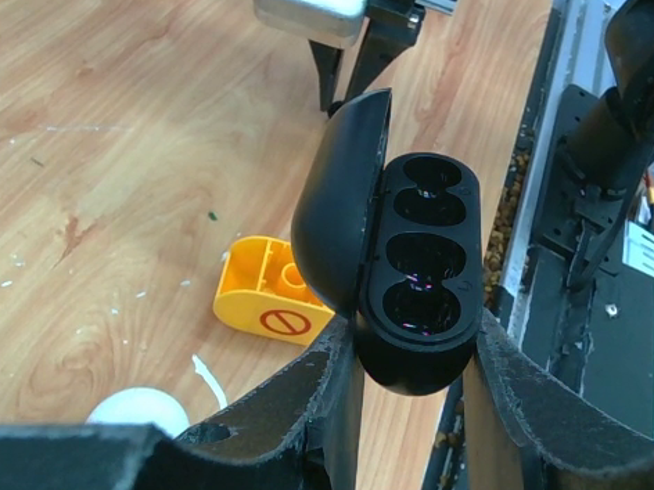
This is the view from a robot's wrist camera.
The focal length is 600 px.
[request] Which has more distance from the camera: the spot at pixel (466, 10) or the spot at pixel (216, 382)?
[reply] The spot at pixel (466, 10)
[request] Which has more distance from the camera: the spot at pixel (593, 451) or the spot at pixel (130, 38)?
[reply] The spot at pixel (130, 38)
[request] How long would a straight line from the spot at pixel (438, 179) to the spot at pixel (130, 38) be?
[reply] 31.0cm
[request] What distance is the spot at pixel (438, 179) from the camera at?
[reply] 14.3cm
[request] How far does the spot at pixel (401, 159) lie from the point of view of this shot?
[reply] 14.0cm
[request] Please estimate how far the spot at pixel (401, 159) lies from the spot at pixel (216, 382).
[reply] 18.1cm
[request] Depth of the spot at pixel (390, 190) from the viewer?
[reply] 13.0cm
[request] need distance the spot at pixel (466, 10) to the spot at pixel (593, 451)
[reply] 54.0cm
